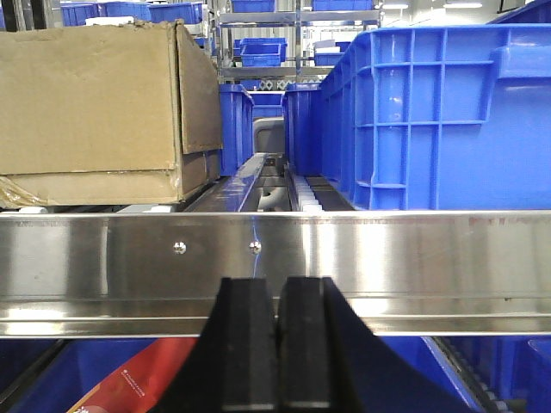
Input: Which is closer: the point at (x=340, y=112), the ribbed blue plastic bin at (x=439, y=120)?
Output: the ribbed blue plastic bin at (x=439, y=120)
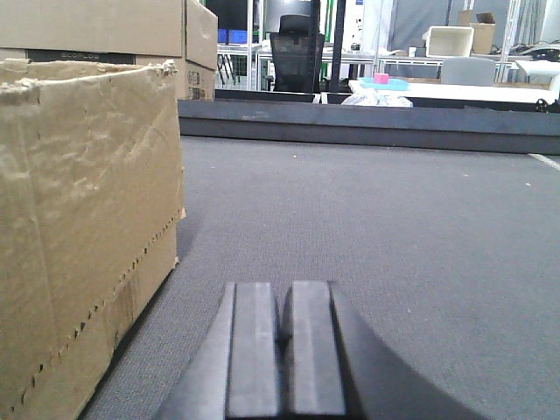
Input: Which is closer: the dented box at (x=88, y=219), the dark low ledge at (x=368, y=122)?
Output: the dented box
